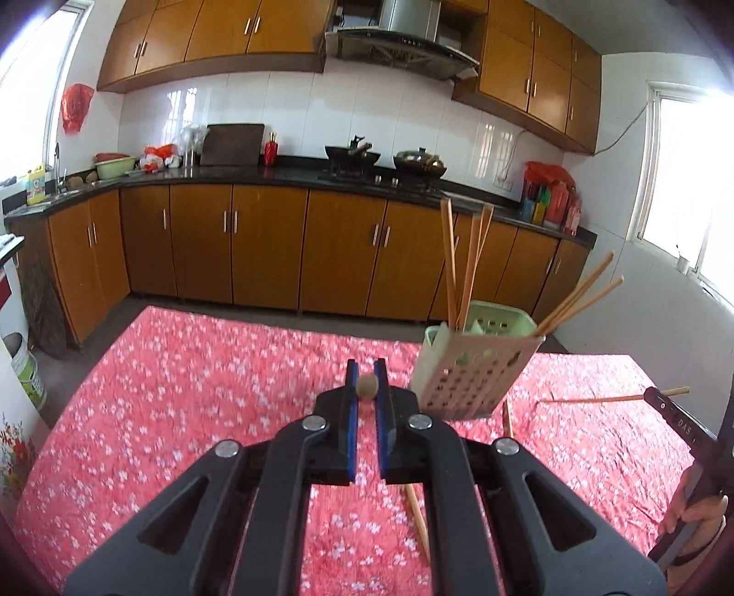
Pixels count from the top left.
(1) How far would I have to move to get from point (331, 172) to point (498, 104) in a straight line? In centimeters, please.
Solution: 114 centimeters
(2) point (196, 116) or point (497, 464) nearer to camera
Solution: Point (497, 464)
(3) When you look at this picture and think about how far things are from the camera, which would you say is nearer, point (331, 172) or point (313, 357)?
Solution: Point (313, 357)
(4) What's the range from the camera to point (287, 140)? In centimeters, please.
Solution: 155 centimeters
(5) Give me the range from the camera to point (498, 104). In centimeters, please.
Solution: 129 centimeters
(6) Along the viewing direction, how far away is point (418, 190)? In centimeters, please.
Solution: 144 centimeters
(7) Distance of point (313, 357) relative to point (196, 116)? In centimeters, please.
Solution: 196 centimeters
